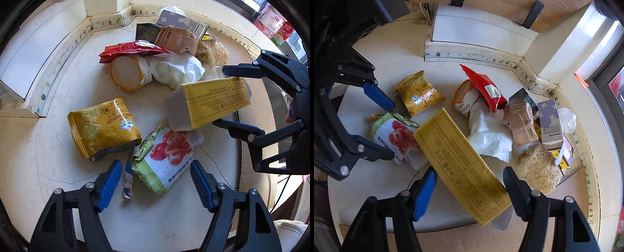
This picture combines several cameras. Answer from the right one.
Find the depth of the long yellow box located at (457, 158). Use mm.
Depth: 105 mm.
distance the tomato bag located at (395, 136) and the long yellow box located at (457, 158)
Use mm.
Close to 81 mm.
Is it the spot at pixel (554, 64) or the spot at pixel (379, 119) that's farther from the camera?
The spot at pixel (554, 64) is further away.
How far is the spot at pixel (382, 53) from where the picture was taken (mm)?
Roughly 243 mm.
